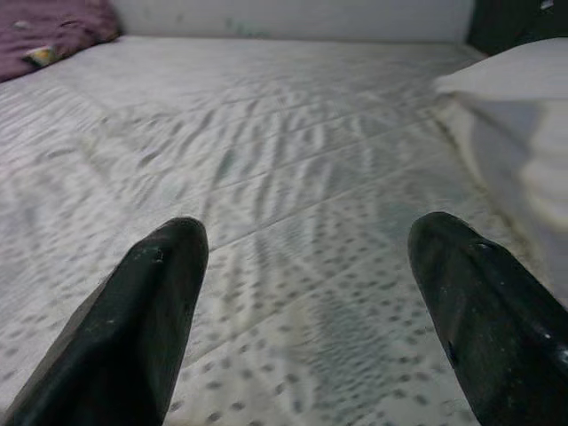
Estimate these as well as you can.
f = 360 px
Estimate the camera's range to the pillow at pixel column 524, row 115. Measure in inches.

15.7

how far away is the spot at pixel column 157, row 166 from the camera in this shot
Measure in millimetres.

517

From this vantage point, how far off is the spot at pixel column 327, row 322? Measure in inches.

11.7

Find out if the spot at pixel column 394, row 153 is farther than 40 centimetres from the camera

yes

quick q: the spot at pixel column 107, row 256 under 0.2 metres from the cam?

no

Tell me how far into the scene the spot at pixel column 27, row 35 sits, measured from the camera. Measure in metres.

1.115

